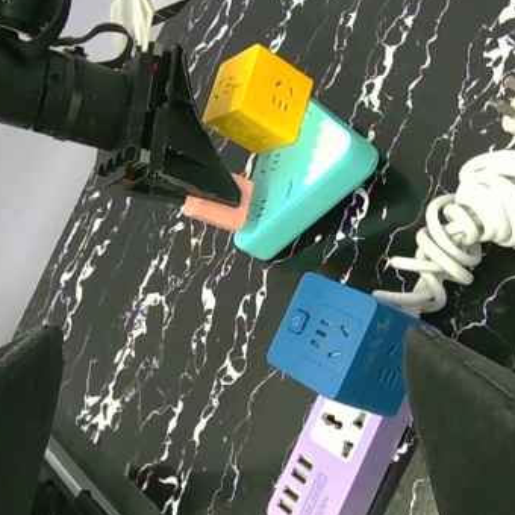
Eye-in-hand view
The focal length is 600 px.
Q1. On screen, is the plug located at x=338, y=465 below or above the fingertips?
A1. below

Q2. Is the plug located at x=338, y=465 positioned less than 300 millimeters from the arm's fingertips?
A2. yes

